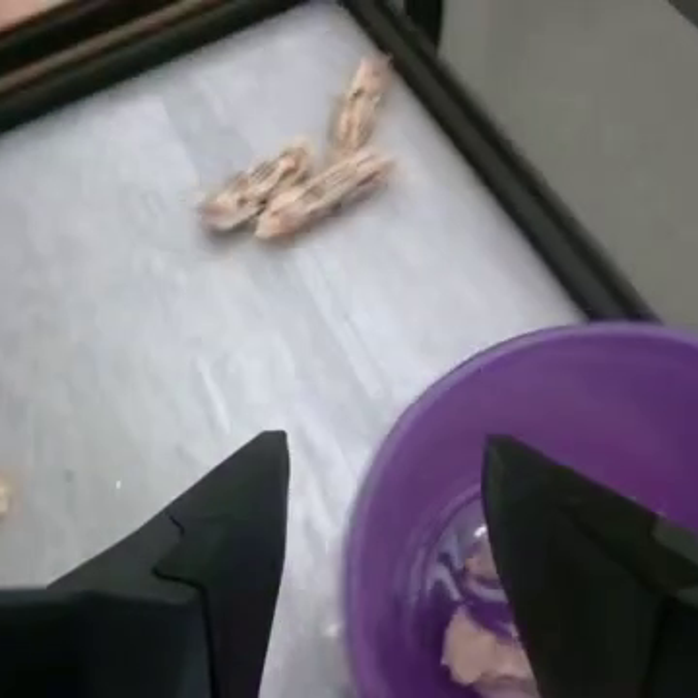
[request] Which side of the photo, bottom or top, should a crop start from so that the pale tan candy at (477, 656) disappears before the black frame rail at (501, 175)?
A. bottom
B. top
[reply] A.
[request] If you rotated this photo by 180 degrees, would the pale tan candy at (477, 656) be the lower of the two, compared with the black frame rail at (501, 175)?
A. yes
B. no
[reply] B.
